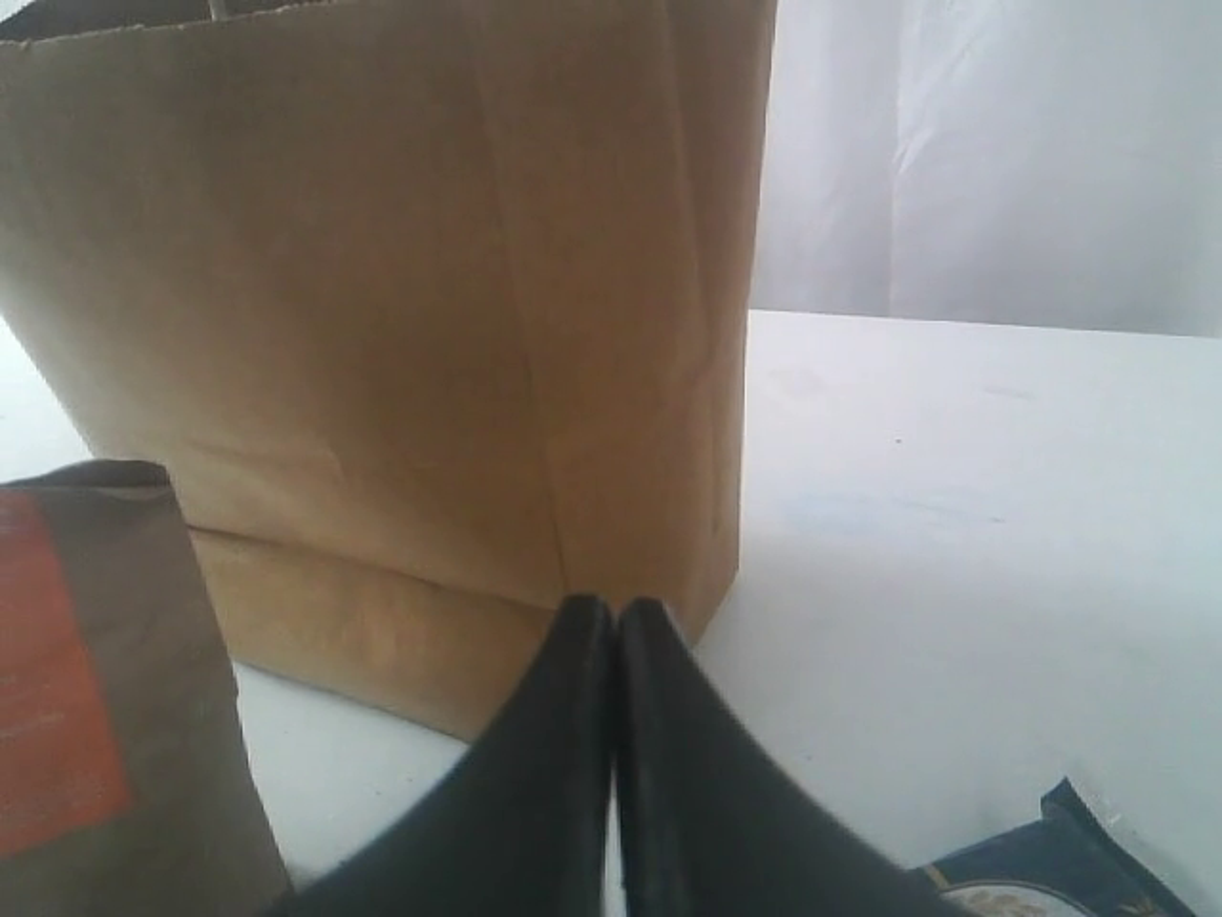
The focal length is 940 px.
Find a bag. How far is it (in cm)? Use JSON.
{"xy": [384, 287], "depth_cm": 26.5}
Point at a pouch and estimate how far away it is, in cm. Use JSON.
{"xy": [96, 726], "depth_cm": 23.2}
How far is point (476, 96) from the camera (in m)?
0.230
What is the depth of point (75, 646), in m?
0.226
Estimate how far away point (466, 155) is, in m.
0.238
